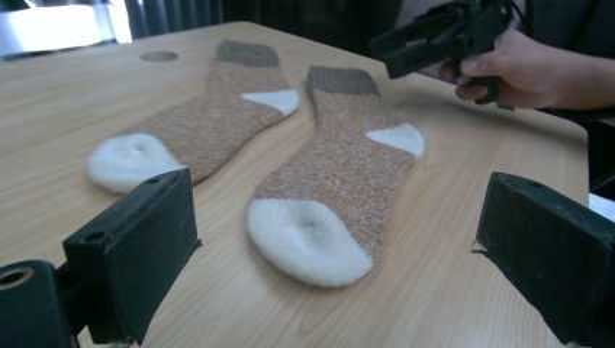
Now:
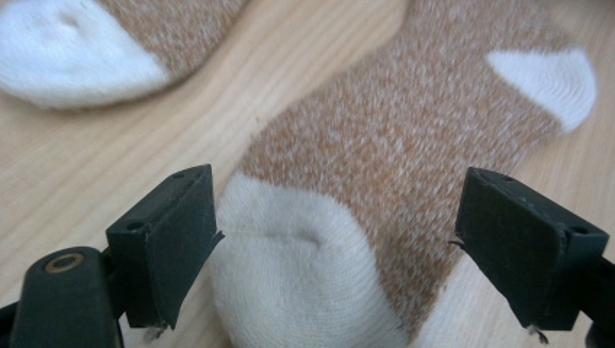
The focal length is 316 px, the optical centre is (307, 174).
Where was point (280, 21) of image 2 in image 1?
[265, 152]
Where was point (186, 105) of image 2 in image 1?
[198, 196]
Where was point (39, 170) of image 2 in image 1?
hidden
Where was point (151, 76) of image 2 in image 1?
hidden
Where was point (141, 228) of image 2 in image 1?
on the gripper
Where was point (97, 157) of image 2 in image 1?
hidden
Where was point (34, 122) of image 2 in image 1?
[103, 201]
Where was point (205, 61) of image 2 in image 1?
[214, 173]
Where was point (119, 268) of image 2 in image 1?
on the gripper
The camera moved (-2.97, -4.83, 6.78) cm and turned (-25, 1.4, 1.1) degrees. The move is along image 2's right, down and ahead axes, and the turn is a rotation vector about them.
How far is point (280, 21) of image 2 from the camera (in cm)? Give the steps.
Match in image 1: (265, 152)
Lens distortion: small
With the camera's turn undone = (265, 152) rotated by (25, -1.4, -1.1) degrees = (249, 0)
Parallax in x = 249 - 280 = -31 px
Pixels from centre = 249 - 307 = -58 px
Depth = (focal length * move right - pixels from centre * move ahead) / parallax = (316 * (-2.97) - (-58) * 6.78) / (-31) = (-938.52 - (-393.24)) / (-31) = -545.28 / (-31) = 17.6 cm
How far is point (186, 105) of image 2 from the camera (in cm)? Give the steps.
Match in image 1: (198, 196)
Lens distortion: small
With the camera's turn undone = (198, 196) rotated by (25, -1.4, -1.1) degrees = (181, 55)
Parallax in y = 55 - 105 = -50 px
Pixels from centre = 55 - 174 = -119 px
Depth = (focal length * move down - pixels from centre * move ahead) / parallax = (316 * (-4.83) - (-119) * 6.78) / (-50) = (-1526.28 - (-806.82)) / (-50) = -719.46 / (-50) = 14.4 cm
